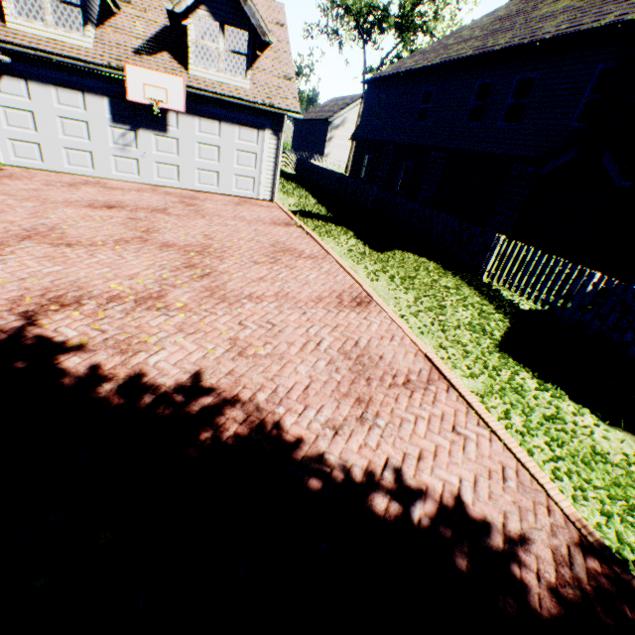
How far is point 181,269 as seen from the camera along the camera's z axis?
6645mm

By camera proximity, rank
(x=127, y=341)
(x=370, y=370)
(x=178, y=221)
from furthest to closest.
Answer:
(x=178, y=221)
(x=370, y=370)
(x=127, y=341)

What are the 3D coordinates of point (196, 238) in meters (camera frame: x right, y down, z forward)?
(-3.17, -2.07, 8.34)

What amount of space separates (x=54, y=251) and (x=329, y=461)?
6.59 m

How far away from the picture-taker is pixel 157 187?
41.2ft

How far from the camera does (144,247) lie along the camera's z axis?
23.6 ft

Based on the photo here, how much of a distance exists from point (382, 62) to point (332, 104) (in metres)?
23.1

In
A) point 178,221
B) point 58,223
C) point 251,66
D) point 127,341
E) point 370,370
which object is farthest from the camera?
point 251,66

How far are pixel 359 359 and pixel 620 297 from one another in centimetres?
587

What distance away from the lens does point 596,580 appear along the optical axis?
3172 mm

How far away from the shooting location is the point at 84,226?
7578 millimetres

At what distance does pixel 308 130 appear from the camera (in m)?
54.7

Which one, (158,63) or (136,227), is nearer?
(136,227)

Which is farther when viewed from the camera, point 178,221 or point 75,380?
point 178,221

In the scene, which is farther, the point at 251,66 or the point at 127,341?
the point at 251,66

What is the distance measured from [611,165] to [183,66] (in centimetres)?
1387

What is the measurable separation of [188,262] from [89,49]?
30.3ft

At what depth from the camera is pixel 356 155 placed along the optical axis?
23.6 metres

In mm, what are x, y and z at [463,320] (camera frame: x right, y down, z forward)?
(3354, 80, 7277)

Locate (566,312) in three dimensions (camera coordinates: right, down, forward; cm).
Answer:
(590, -13, 754)

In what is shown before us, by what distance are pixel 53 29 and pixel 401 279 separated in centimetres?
1305

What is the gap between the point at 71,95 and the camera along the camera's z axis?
34.5ft

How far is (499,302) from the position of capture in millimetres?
8508
